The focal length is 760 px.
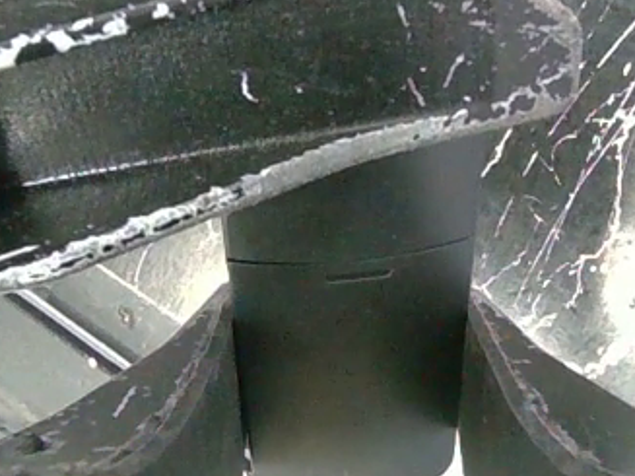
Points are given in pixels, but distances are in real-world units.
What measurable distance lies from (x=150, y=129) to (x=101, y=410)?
0.107 feet

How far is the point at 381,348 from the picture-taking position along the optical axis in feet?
0.406

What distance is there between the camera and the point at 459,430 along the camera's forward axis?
13.5cm

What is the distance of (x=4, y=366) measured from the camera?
0.412 metres

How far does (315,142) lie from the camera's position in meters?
0.088

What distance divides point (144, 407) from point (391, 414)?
5.3 cm

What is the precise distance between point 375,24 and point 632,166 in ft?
0.859

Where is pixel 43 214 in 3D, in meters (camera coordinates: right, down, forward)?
(-0.029, -0.003, 0.082)

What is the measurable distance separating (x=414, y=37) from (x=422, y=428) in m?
0.076

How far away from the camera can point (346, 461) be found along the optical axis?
0.441 ft

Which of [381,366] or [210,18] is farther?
[381,366]

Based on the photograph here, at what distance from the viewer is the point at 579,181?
31.8 cm

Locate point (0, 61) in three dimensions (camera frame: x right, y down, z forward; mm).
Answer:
(-28, -16, 69)

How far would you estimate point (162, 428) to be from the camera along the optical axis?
0.083 metres

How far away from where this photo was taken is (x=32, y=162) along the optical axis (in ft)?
0.275

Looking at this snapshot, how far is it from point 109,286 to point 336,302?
0.301 m

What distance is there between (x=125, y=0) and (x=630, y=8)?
29.0cm

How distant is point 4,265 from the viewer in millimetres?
78

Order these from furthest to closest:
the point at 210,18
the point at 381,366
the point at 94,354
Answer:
the point at 94,354
the point at 381,366
the point at 210,18

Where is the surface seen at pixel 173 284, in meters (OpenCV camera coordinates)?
(-0.070, 0.023, 0.382)

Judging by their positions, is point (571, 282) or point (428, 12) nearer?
point (428, 12)

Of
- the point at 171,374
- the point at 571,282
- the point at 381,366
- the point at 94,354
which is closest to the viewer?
the point at 171,374

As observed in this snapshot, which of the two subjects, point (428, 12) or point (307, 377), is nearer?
point (428, 12)
